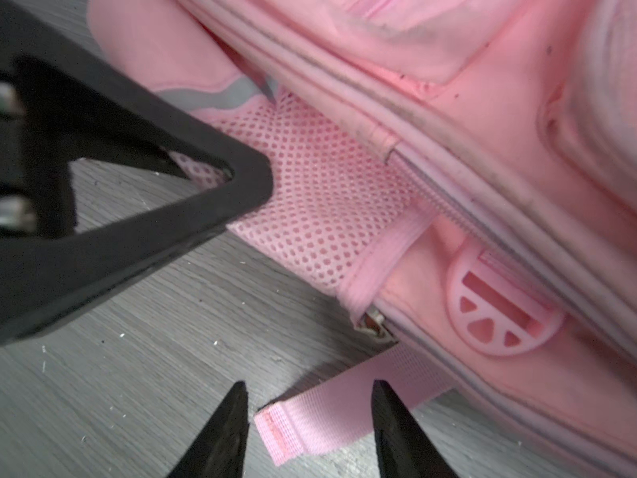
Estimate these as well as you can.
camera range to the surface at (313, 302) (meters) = 0.15
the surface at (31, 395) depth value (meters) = 0.18
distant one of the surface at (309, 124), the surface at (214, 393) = surface at (214, 393)
